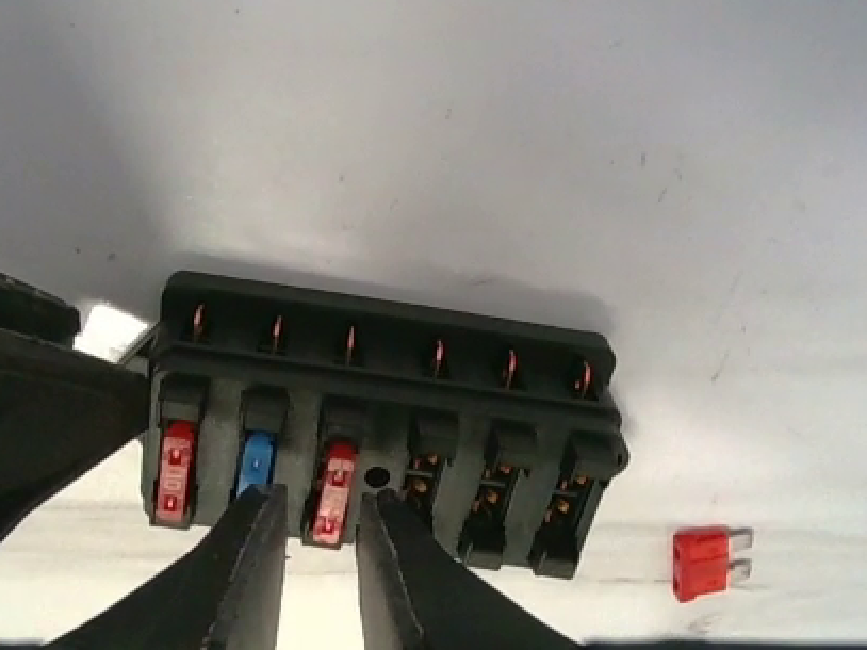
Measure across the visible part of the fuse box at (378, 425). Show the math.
True size ≈ 8.6 cm
Opposite edges: (151, 396), (627, 457)
Size in pixels = √((627 − 151)² + (457 − 396)²) = 480 px
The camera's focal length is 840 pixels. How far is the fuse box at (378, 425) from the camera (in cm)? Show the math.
Distance from the camera = focal length × true size ÷ size in pixels = 840 × 8.6 ÷ 480 = 15.1 cm
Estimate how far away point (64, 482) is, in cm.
14.2
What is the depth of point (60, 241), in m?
0.159
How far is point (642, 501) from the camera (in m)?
0.194
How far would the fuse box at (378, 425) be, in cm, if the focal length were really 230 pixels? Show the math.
Distance from the camera = focal length × true size ÷ size in pixels = 230 × 8.6 ÷ 480 = 4.1 cm
